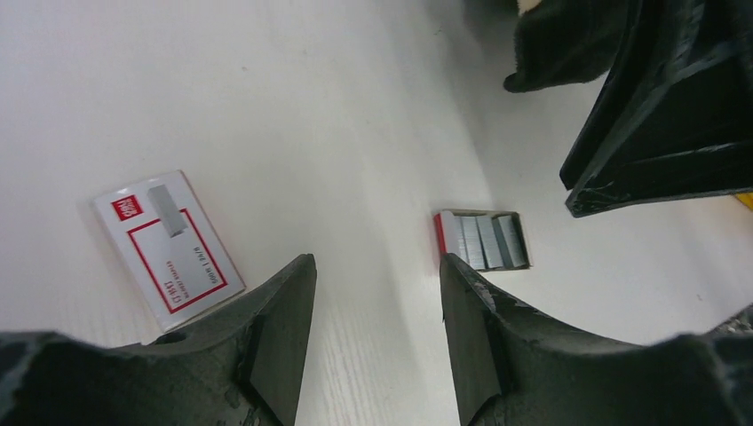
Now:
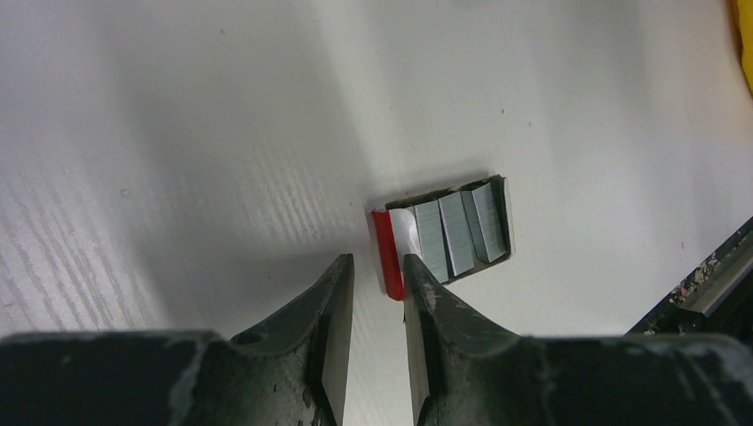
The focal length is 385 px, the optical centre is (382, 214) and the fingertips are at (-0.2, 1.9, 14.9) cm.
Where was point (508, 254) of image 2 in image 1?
[528, 265]
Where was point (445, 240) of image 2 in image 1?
[481, 243]
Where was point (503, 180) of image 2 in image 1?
[519, 216]
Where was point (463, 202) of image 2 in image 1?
[493, 222]
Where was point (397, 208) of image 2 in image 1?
[451, 212]
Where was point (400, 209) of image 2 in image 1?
[452, 214]
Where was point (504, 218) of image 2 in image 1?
[523, 241]
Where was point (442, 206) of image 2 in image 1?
[478, 221]
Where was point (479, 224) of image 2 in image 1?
[504, 239]
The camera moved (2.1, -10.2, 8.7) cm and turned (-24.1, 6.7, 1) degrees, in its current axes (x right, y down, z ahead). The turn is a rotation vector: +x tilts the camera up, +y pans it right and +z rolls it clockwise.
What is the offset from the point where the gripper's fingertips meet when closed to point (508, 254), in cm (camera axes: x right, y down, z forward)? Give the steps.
In image 1: (528, 265)
Lens distortion: small
With the camera's turn undone = (528, 265) rotated by (24.1, -6.7, -1) degrees = (481, 98)
Parallax in y = 98 − 254 = -156 px
Pixels from centre = 98 − 214 = -116 px
Depth = (focal length × move down − pixels from centre × move ahead) ÷ parallax = (385 × (-10.2) − (-116) × 8.7) ÷ (-156) = (-3927 − (-1009.2)) ÷ (-156) = -2917.8 ÷ (-156) = 18.7 cm
Right of the camera = (x − centre x) × depth ÷ focal length = (508 − 382) × 18.7 ÷ 385 = 6.1 cm
Down from the camera = (y − centre y) × depth ÷ focal length = (254 − 214) × 18.7 ÷ 385 = 1.9 cm
From the fingertips = (right, down, depth) − fingertips = (6.1, 1.9, 18.7) − (-0.2, 1.9, 14.9) = (6.3, 0.0, 3.8) cm
Is that point where the fingertips would close? no
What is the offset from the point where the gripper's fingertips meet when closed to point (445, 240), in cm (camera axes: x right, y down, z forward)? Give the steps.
In image 1: (481, 243)
Lens distortion: small
With the camera's turn undone = (481, 243) rotated by (24.1, -6.7, -1) degrees = (437, 75)
Parallax in y = 75 − 240 = -165 px
Pixels from centre = 75 − 214 = -139 px
Depth = (focal length × move down − pixels from centre × move ahead) ÷ parallax = (385 × (-10.2) − (-139) × 8.7) ÷ (-165) = (-3927 − (-1209.3)) ÷ (-165) = -2717.7 ÷ (-165) = 16.5 cm
Right of the camera = (x − centre x) × depth ÷ focal length = (445 − 382) × 16.5 ÷ 385 = 2.7 cm
Down from the camera = (y − centre y) × depth ÷ focal length = (240 − 214) × 16.5 ÷ 385 = 1.1 cm
From the fingertips = (right, down, depth) − fingertips = (2.7, 1.1, 16.5) − (-0.2, 1.9, 14.9) = (2.9, -0.8, 1.6) cm
Is that point where the fingertips would close? no
